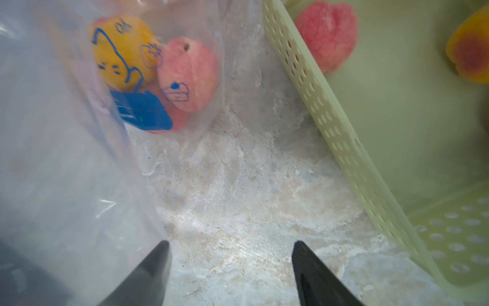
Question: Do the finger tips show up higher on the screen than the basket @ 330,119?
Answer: No.

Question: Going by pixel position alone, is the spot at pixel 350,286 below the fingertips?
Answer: Yes.

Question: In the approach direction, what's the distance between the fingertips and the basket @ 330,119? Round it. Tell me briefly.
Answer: Approx. 9 cm.

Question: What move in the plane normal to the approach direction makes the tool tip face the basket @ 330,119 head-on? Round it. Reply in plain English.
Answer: Needs 9 cm to the right and 4 cm up to point at the basket @ 330,119.

